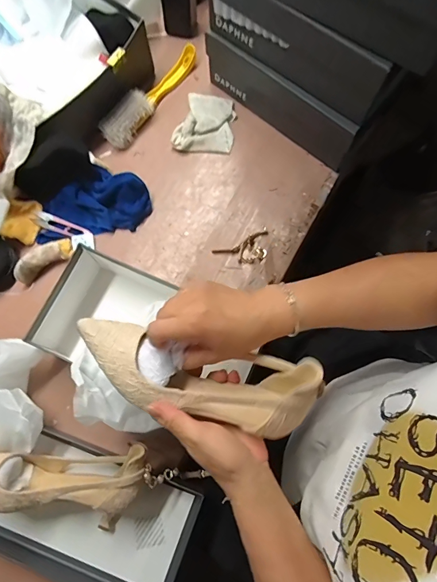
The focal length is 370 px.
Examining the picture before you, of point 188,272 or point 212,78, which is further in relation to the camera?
point 212,78

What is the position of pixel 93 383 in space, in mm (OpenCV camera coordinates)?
(-152, 113, 436)

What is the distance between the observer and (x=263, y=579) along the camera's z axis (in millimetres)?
304

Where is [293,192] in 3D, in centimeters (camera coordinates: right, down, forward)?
(12.6, -16.3, 63.3)

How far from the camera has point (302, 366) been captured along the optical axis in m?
0.333

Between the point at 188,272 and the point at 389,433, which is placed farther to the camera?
the point at 188,272

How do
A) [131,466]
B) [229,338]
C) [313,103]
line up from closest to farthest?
[229,338]
[131,466]
[313,103]

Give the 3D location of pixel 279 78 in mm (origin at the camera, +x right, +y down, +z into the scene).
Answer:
(94, -320, 590)

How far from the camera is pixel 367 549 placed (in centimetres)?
24.1

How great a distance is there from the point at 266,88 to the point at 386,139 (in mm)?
524

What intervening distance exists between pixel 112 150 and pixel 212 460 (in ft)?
1.843

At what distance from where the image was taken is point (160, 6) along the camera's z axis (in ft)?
2.325

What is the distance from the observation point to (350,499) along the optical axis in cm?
30.7

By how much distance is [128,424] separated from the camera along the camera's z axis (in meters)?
0.418

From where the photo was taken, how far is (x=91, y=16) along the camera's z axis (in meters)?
0.682

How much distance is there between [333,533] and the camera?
29.8cm

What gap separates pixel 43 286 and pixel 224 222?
316 millimetres

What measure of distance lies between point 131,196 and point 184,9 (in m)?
0.365

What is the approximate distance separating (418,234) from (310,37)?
59.5 cm

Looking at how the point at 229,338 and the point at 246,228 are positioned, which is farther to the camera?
the point at 246,228

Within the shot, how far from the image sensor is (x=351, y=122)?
55.8cm

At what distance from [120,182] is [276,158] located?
0.272m

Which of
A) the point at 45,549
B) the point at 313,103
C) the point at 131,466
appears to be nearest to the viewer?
the point at 131,466
